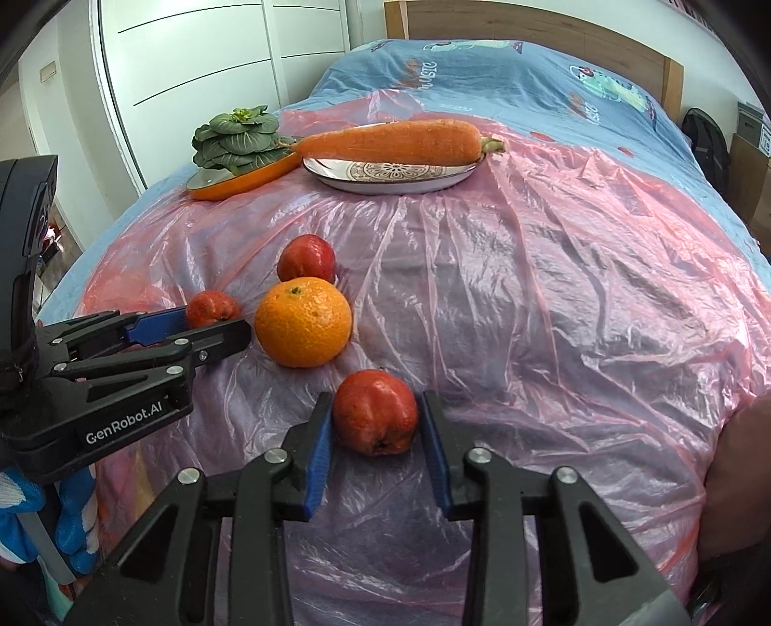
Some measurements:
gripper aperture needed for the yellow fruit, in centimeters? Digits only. 4.5
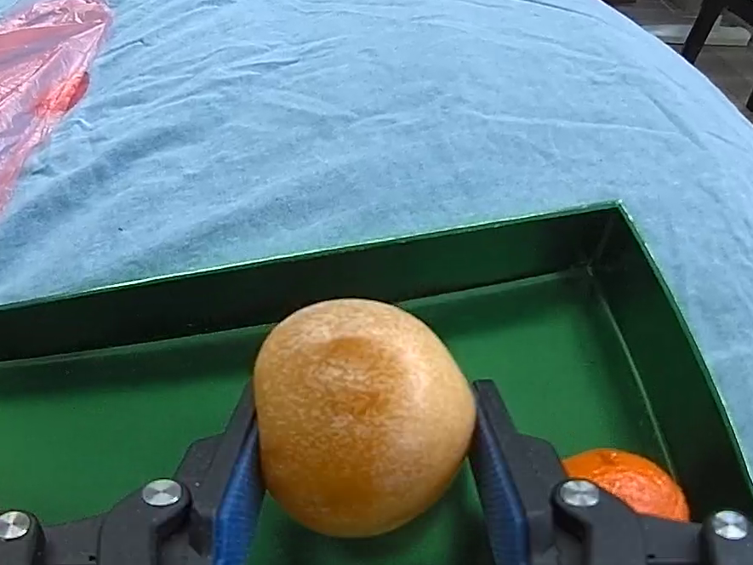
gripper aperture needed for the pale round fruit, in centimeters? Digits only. 4.2
